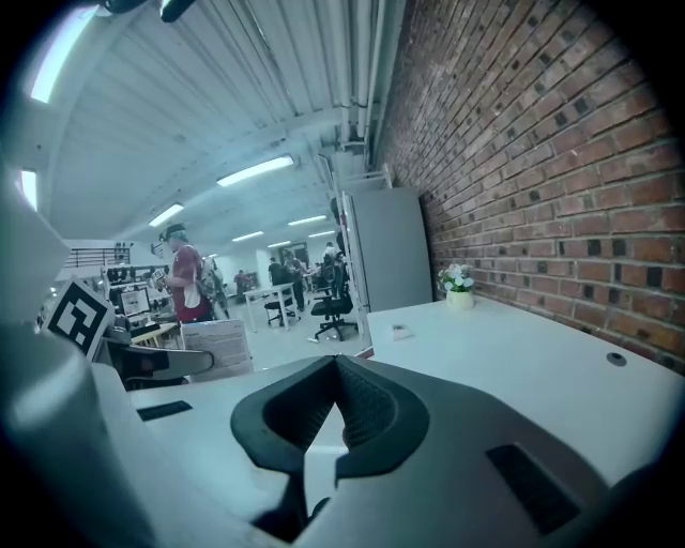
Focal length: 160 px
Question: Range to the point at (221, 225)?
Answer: ~11.9 ft

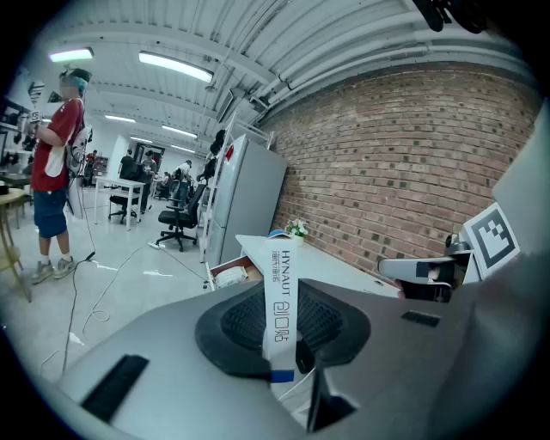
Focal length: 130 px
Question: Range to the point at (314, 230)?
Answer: ~3.5 ft

